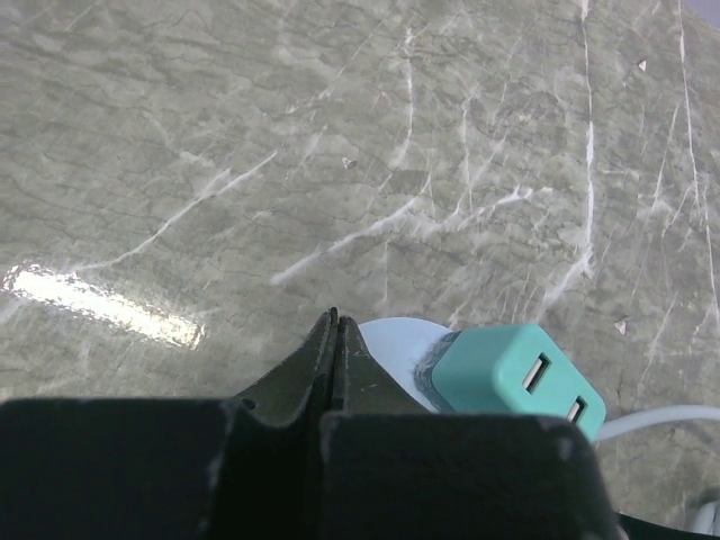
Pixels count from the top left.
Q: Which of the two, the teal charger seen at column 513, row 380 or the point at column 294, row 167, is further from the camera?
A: The point at column 294, row 167
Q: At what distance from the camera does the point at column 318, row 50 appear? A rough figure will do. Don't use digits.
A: Eight inches
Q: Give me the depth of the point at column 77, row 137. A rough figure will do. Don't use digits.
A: Six inches
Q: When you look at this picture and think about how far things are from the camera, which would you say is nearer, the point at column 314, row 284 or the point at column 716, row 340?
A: The point at column 314, row 284
